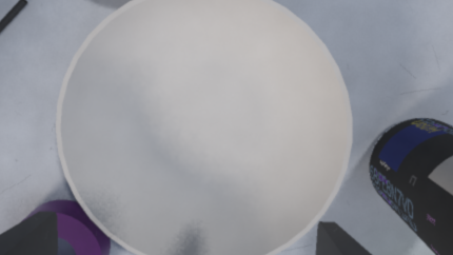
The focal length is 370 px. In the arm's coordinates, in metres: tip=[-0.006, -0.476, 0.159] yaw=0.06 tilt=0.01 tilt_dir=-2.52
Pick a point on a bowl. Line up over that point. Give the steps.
Bowl: pixel (203, 126)
Spot straight below the gripper: (205, 128)
Offset right in the picture ≈ -0.001 m
Offset up in the picture ≈ 0.001 m
Picture right, in the arm's axes = (cos(yaw), sin(yaw)) = (cos(0.06), sin(0.06)) = (0.998, 0.060)
Picture up, in the arm's axes = (-sin(yaw), cos(yaw)) = (-0.060, 0.998)
Move = offset right × picture right + offset up × picture up = -0.001 × (0.998, 0.060) + 0.001 × (-0.060, 0.998) = (-0.001, 0.001) m
Goal = tip + move = (-0.006, -0.476) + (-0.001, 0.001) = (-0.007, -0.475) m
Distance to move = √((-0.001)² + 0.001²) = 0.001 m
Lined up already (within 0.02 m)? 0.001 < 0.02, so yes
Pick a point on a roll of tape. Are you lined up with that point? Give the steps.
Roll of tape: pixel (83, 242)
Spot straight below the gripper: (205, 128)
Offset right in the picture ≈ -0.080 m
Offset up in the picture ≈ -0.079 m
Picture right, in the arm's axes = (cos(yaw), sin(yaw)) = (cos(0.06), sin(0.06)) = (0.998, 0.060)
Picture up, in the arm's axes = (-sin(yaw), cos(yaw)) = (-0.060, 0.998)
Move = offset right × picture right + offset up × picture up = -0.080 × (0.998, 0.060) + (-0.079) × (-0.060, 0.998) = (-0.075, -0.084) m
Goal = tip + move = (-0.006, -0.476) + (-0.075, -0.084) = (-0.081, -0.560) m
Distance to move = √((-0.075)² + (-0.084)²) = 0.113 m
Lined up (within 0.02 m)? 0.113 ≥ 0.02, so no
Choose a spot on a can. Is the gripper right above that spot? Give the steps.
Can: pixel (433, 189)
Spot straight below the gripper: (205, 128)
Offset right in the picture ≈ 0.115 m
Offset up in the picture ≈ -0.007 m
Picture right, in the arm's axes = (cos(yaw), sin(yaw)) = (cos(0.06), sin(0.06)) = (0.998, 0.060)
Picture up, in the arm's axes = (-sin(yaw), cos(yaw)) = (-0.060, 0.998)
Move = offset right × picture right + offset up × picture up = 0.115 × (0.998, 0.060) + (-0.007) × (-0.060, 0.998) = (0.115, 0.000) m
Goal = tip + move = (-0.006, -0.476) + (0.115, 0.000) = (0.109, -0.476) m
Distance to move = √(0.115² + 0.000²) = 0.115 m
Lined up (within 0.02 m)? 0.115 ≥ 0.02, so no
